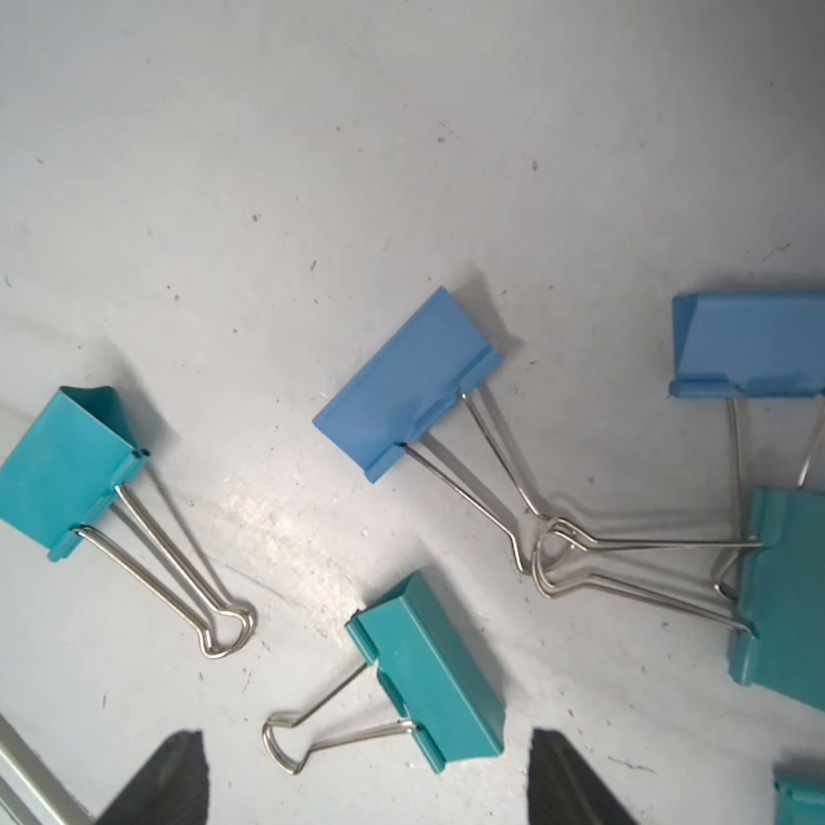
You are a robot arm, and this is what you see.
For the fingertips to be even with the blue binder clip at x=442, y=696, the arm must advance two inches.
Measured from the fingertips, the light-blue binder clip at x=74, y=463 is five inches away.
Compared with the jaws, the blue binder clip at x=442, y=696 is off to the right.
